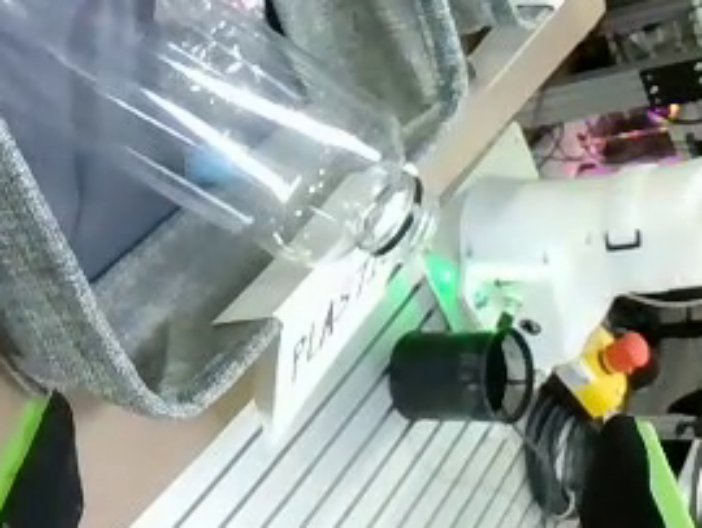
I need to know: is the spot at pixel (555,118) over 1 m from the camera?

Yes

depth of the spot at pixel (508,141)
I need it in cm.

96.0 cm

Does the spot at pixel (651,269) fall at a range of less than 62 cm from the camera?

No

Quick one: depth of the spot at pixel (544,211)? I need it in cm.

85.3 cm

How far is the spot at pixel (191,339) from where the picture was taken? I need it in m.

0.419 m

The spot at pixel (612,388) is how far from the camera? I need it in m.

1.000 m

